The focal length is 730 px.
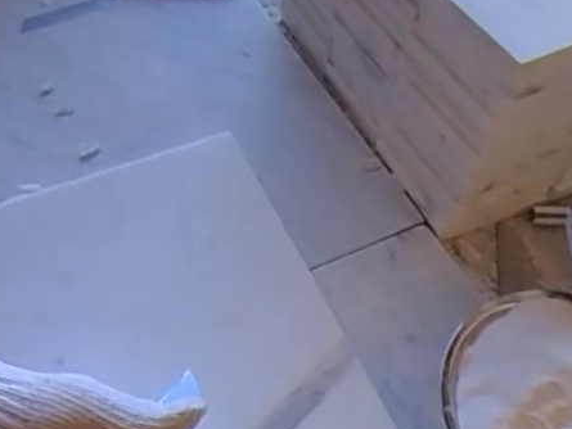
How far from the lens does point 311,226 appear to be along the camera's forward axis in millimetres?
554

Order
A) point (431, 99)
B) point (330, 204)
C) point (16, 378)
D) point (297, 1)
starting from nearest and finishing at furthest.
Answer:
point (16, 378) < point (431, 99) < point (330, 204) < point (297, 1)

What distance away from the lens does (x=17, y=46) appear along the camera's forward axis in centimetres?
67.0

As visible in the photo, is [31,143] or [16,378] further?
[31,143]

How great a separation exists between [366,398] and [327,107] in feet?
0.900

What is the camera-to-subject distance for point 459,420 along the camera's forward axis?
430 mm

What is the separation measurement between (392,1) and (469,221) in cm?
17.4

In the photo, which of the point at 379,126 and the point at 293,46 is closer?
the point at 379,126

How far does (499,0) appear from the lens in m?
0.465

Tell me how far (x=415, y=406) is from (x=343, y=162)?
21.2 cm

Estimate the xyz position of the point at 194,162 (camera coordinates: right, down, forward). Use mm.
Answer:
(-73, -42, 591)

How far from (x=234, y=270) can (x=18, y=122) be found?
0.807 feet

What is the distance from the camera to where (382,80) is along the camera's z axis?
1.932ft

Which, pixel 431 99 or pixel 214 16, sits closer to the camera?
pixel 431 99

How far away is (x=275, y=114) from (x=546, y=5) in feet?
0.809

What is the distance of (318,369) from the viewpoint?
18.96 inches

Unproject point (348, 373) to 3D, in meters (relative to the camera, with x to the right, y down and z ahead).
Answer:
(0.041, 0.104, 0.482)

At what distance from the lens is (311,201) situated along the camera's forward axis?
1.887 feet

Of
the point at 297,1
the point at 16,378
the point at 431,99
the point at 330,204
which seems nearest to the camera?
the point at 16,378

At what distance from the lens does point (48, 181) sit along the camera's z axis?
582mm

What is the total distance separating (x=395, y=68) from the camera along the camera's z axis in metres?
0.565

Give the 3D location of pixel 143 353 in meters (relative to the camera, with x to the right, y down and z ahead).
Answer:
(-0.094, 0.092, 0.490)

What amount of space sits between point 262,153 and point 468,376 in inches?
10.02
